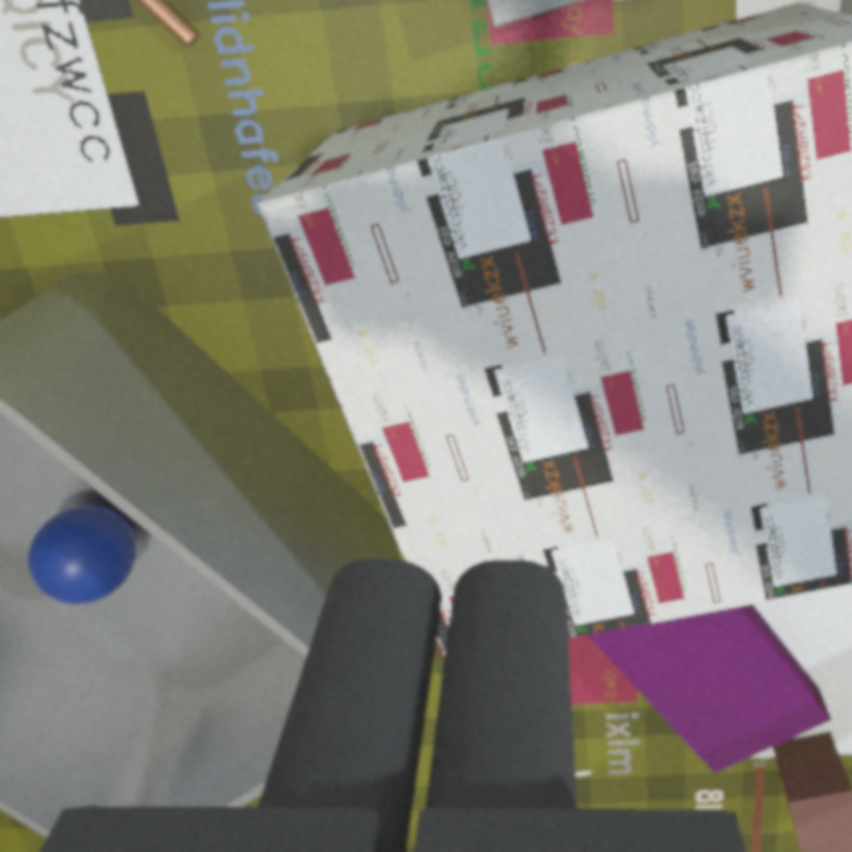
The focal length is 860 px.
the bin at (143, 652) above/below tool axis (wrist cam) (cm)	down: 22.8
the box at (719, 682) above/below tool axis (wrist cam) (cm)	down: 22.5
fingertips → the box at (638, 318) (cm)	13.7
